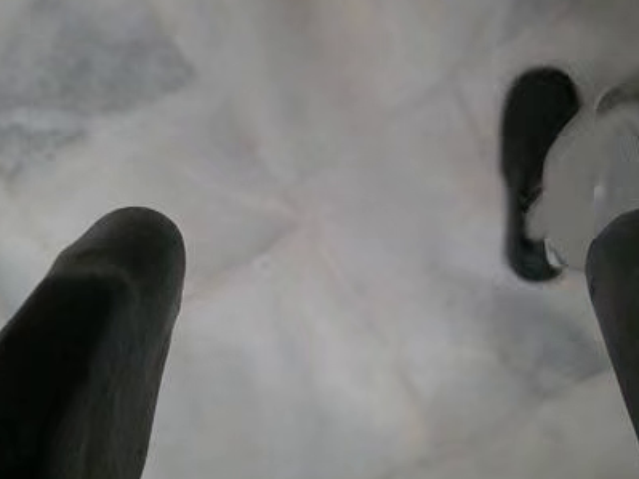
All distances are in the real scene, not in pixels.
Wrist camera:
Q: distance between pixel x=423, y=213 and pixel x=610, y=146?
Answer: 0.362 meters
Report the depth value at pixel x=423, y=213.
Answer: 0.622 meters
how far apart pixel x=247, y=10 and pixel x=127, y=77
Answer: 0.135 meters
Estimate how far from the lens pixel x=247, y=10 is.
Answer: 0.602 meters
